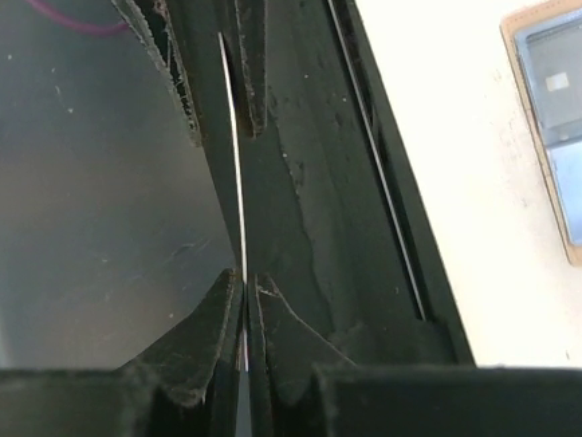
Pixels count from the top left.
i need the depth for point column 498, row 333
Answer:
36.1 cm
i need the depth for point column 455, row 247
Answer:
36.6 cm
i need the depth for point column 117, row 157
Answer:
47.9 cm
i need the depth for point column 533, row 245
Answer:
34.6 cm
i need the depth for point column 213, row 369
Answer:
7.9 cm
